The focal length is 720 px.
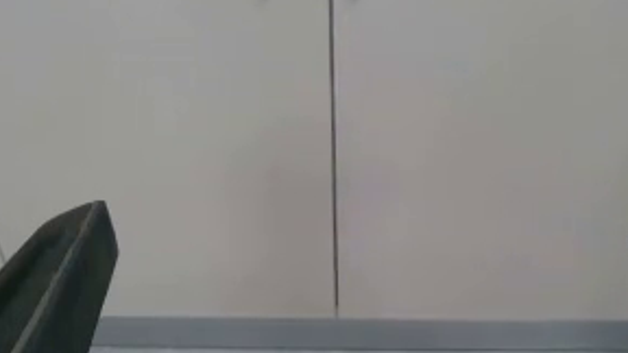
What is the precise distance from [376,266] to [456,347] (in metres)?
0.213

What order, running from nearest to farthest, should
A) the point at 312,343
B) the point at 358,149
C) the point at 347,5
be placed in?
1. the point at 347,5
2. the point at 358,149
3. the point at 312,343

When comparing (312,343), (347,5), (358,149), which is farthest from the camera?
(312,343)

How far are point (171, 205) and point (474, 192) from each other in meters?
0.332

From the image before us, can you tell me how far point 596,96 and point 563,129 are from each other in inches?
1.73

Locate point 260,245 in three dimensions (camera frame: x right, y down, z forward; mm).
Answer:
(-62, 80, 827)

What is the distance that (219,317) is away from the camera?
0.890m

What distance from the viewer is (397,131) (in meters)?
0.737

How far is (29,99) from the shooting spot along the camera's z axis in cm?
73.0

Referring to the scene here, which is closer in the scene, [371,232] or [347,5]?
[347,5]

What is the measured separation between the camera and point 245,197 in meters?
0.789

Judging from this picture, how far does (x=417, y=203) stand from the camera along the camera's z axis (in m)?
0.787

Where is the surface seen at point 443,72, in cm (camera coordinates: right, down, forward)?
(12.4, -9.8, 69.9)

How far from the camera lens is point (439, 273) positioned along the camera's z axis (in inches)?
33.13

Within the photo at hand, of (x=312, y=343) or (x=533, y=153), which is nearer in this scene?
(x=533, y=153)

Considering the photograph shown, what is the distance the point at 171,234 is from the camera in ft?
2.696

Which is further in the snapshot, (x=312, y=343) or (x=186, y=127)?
(x=312, y=343)

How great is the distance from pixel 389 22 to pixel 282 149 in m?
0.171

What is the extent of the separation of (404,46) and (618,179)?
27.6 cm

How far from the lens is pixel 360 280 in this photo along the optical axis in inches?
33.61

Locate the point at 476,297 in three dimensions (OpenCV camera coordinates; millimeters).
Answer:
(197, 147, 861)

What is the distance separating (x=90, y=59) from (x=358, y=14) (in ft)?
0.849

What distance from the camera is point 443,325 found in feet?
3.066
